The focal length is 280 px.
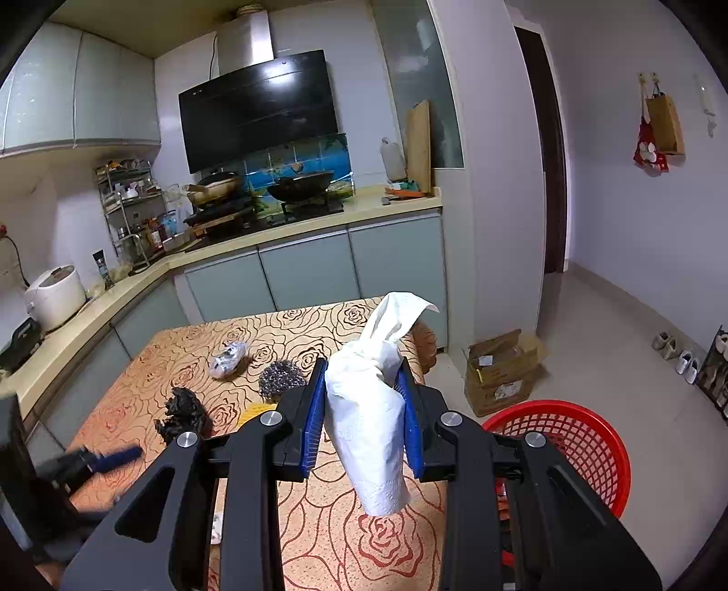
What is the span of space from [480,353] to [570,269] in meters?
1.620

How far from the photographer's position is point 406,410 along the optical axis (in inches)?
3.54

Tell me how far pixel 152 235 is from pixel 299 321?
1.214 m

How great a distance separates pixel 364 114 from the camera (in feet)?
4.356

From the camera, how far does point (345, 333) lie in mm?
493

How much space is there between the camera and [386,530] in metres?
0.186

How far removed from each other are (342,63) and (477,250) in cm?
130.4

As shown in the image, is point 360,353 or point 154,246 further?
point 154,246

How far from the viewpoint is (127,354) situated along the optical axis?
67.5 centimetres

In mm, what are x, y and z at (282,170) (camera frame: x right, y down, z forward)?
(-445, -724, 1421)

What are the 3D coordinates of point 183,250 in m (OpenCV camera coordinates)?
(-0.875, -0.237, 1.158)

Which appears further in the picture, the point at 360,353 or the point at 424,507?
the point at 424,507

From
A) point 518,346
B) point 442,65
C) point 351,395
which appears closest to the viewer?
point 351,395

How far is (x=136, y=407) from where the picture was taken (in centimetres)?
36.5

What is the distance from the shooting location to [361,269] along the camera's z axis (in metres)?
1.132

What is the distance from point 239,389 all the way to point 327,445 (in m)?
0.189

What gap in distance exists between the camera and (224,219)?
105.6 centimetres
